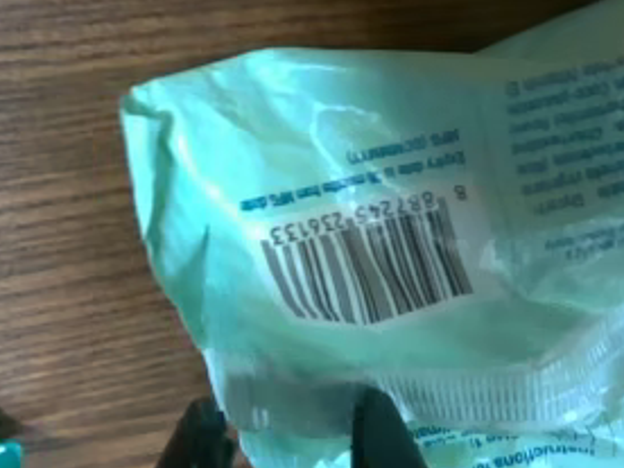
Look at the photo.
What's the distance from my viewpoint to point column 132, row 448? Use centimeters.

The camera is 12 cm from point column 132, row 448.

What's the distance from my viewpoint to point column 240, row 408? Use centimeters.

The camera is 9 cm from point column 240, row 408.

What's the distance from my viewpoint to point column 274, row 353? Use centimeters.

The camera is 9 cm from point column 274, row 353.

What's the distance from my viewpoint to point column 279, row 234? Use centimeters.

The camera is 9 cm from point column 279, row 234.

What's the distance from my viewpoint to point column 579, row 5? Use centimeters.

The camera is 11 cm from point column 579, row 5.

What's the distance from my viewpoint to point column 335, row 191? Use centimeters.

The camera is 9 cm from point column 335, row 191.

